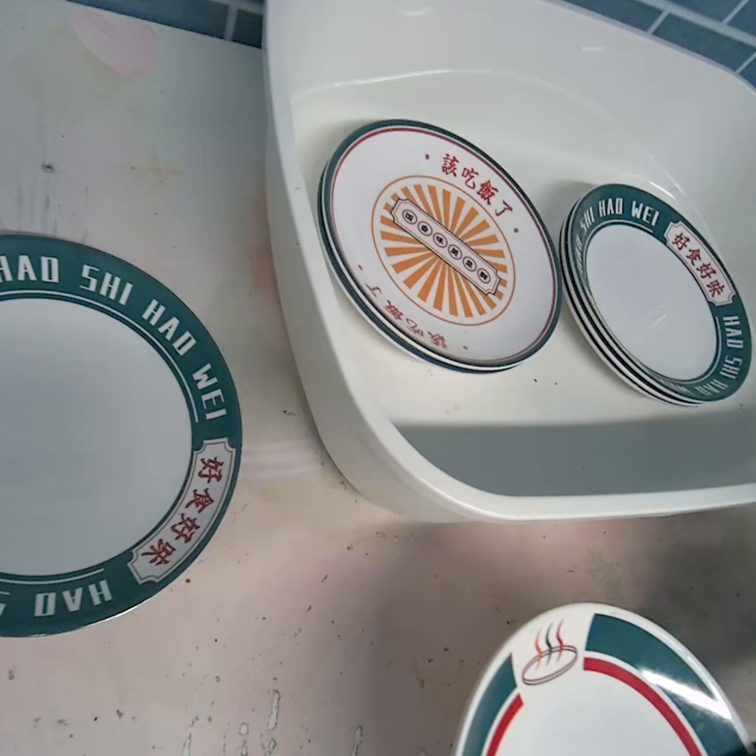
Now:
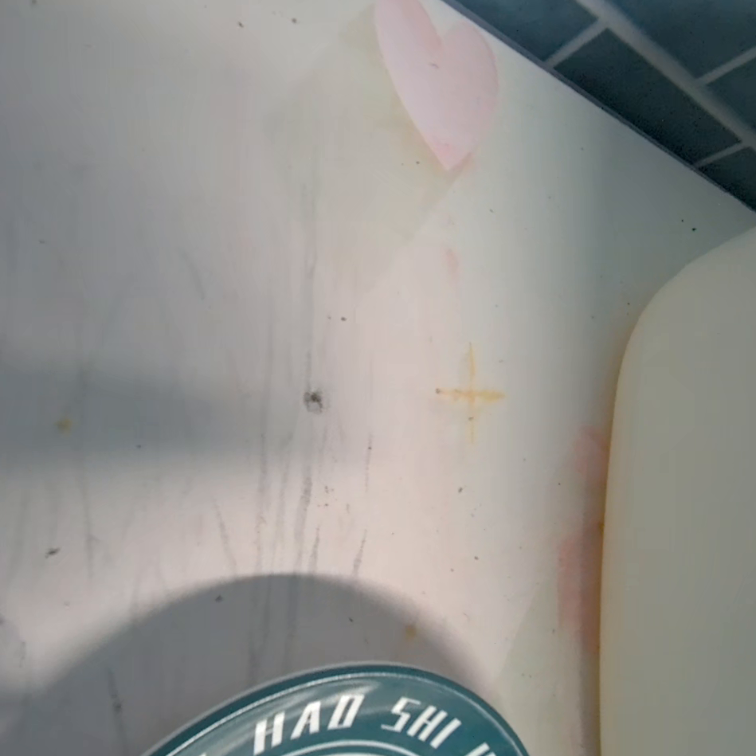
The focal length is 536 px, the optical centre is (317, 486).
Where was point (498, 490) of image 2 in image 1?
[186, 215]
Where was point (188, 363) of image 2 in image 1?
out of view
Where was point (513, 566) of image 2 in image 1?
[205, 252]
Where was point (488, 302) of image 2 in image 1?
[165, 129]
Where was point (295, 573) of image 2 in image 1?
[42, 237]
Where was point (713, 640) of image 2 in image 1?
[273, 212]
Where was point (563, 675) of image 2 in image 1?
[262, 315]
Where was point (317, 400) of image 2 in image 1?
[50, 167]
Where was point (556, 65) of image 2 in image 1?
[227, 39]
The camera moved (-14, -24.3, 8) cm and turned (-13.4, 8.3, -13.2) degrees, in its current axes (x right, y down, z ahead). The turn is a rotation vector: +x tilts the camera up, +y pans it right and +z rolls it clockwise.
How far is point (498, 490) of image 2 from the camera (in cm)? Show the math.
Same point in image 1: (186, 215)
Lens distortion: small, but non-square pixels can throw off triangulation
Estimated depth ≈ 18.7 cm
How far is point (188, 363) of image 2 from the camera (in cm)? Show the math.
Same point in image 1: out of view, so can't triangulate
Estimated depth ≈ 13.3 cm
